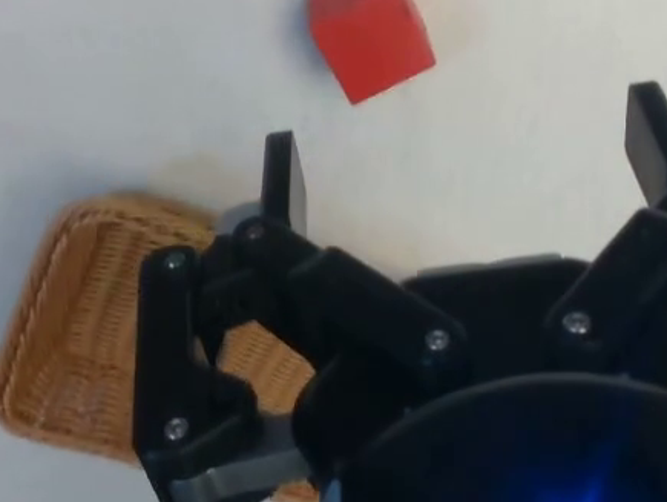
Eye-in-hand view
(1) Which one is more distant from the lens: the spot at pixel 236,40 or the spot at pixel 42,462?
Solution: The spot at pixel 42,462.
(2) Which one is more distant from the lens: the spot at pixel 258,45 or the spot at pixel 359,254?
Solution: The spot at pixel 359,254.
(3) Which one is more distant from the lens: the spot at pixel 100,493 or the spot at pixel 417,0?
Solution: The spot at pixel 100,493.
(4) Depth to the spot at pixel 105,103, please. Give it in centimeters. Round it.
Solution: 54 cm.
